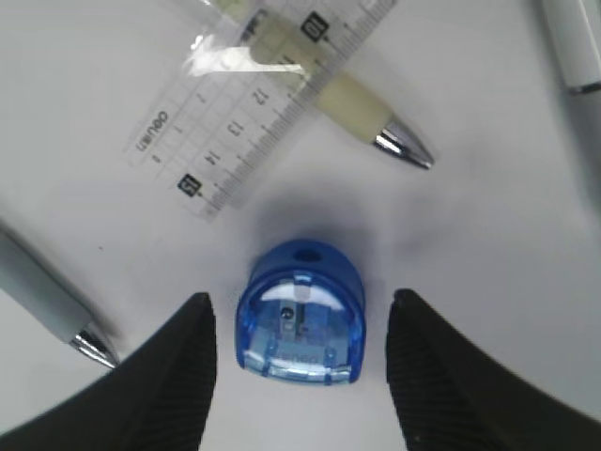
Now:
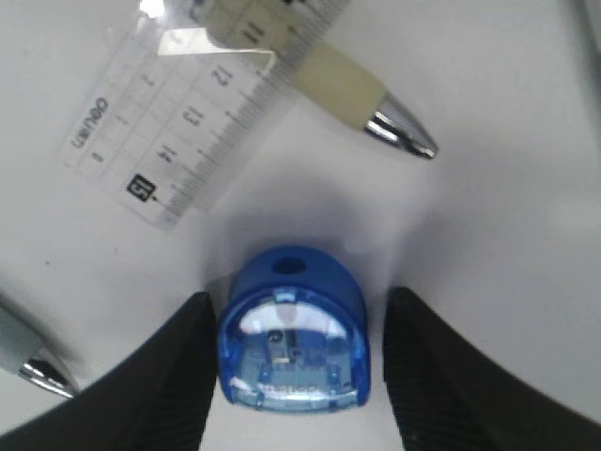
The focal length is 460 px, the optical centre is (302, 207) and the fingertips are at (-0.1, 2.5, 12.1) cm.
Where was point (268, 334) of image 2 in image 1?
[281, 310]
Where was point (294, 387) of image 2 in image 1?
[298, 358]
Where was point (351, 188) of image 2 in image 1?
[361, 192]
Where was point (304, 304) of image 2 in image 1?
[317, 287]
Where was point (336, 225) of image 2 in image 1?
[347, 223]
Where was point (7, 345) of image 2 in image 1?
[61, 318]
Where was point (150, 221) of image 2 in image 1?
[195, 213]
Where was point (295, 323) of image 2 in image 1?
[308, 302]
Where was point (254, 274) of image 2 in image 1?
[278, 259]
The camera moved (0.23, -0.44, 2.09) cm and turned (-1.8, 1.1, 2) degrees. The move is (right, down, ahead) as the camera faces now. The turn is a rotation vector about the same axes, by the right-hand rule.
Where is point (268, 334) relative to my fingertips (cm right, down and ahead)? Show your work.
Match in image 1: (281, 310)
Lens distortion: small
Corrected for the turn = (281, 310) rotated by (1.8, -1.1, -2) degrees = (276, 296)
Disparity in y = 296 - 334 = -38 px
Pixels from centre = 296 - 207 = 89 px
Depth = (focal length * move down - pixels from centre * move ahead) / disparity = (460 * (-0.44) - 89 * 2.09) / (-38) = (-202.4 - 186.01) / (-38) = -388.41 / (-38) = 10.2 cm
Right of the camera = (x - centre x) * depth / focal length = (268 - 302) * 10.2 / 460 = -0.8 cm
Down from the camera = (y - centre y) * depth / focal length = (334 - 207) * 10.2 / 460 = 2.8 cm
Offset = (right, down, depth) - fingertips = (-0.8, 2.8, 10.2) - (-0.1, 2.5, 12.1) = (-0.7, 0.3, -1.9) cm
Would the fingertips close on that exact spot? yes
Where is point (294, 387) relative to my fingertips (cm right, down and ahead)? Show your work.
Match in image 1: (298, 358)
Lens distortion: small
Corrected for the turn = (298, 358) rotated by (1.8, -1.1, -2) degrees = (294, 342)
Disparity in y = 342 - 387 = -45 px
Pixels from centre = 342 - 207 = 135 px
Depth = (focal length * move down - pixels from centre * move ahead) / disparity = (460 * (-0.44) - 135 * 2.09) / (-45) = (-202.4 - 282.15) / (-45) = -484.55 / (-45) = 10.8 cm
Right of the camera = (x - centre x) * depth / focal length = (294 - 302) * 10.8 / 460 = -0.2 cm
Down from the camera = (y - centre y) * depth / focal length = (387 - 207) * 10.8 / 460 = 4.2 cm
Offset = (right, down, depth) - fingertips = (-0.2, 4.2, 10.8) - (-0.1, 2.5, 12.1) = (-0.1, 1.7, -1.3) cm
Would the fingertips close on that exact spot? yes
